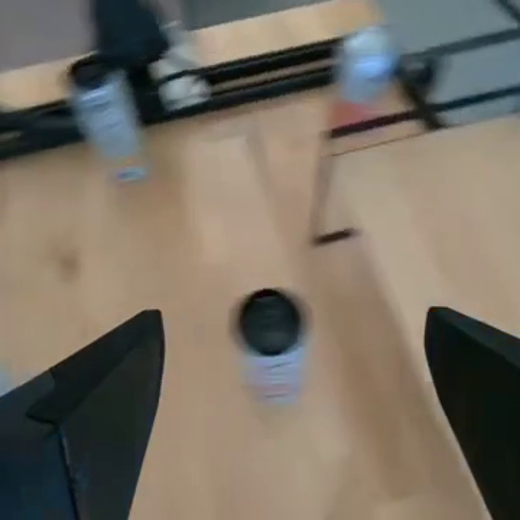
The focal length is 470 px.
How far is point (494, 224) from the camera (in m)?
0.389
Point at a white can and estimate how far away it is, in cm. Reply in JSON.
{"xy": [269, 317], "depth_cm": 35.1}
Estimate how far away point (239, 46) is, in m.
0.736
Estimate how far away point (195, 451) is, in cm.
45.3
